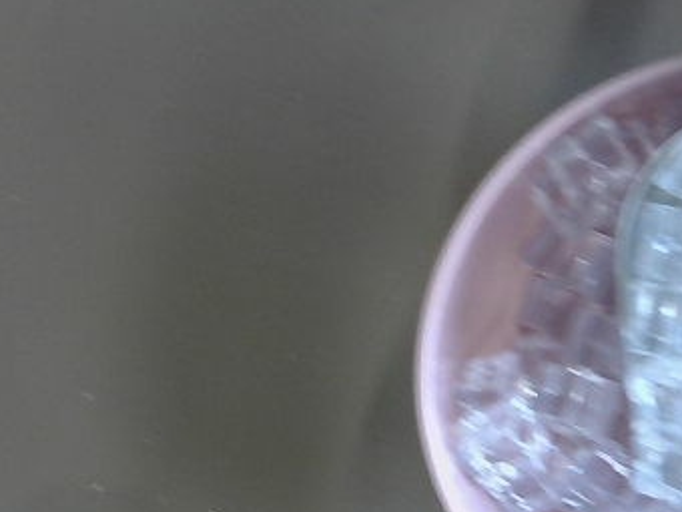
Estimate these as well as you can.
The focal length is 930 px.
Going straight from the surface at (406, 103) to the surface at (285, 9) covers 6.3 centimetres.
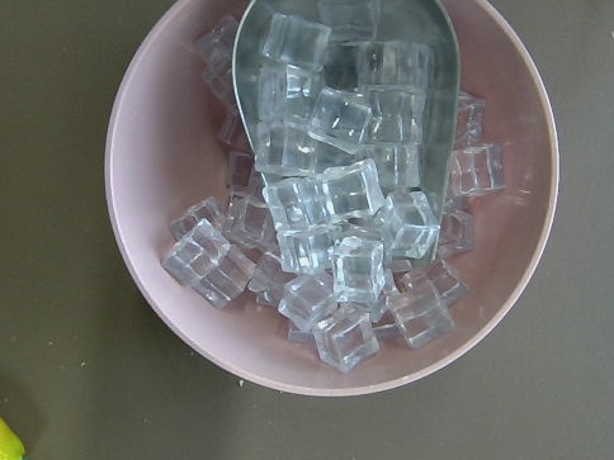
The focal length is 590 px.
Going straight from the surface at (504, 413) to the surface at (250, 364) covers 17.9 centimetres.
